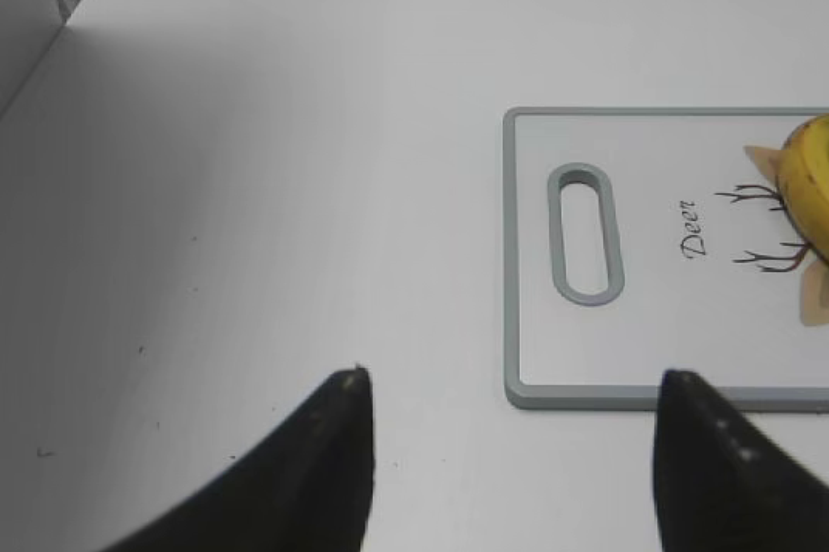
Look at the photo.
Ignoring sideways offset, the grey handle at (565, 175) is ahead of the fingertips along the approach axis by 14.6 inches.
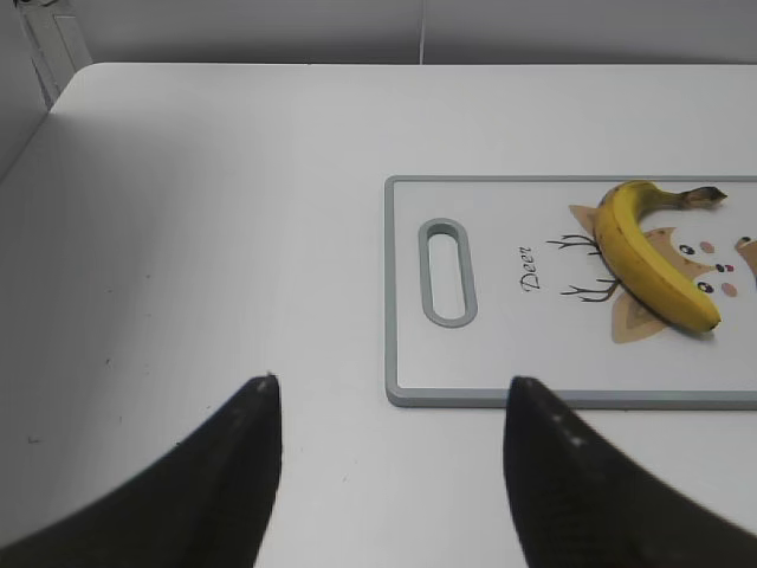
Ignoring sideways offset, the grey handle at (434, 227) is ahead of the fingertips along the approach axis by 14.7 inches.
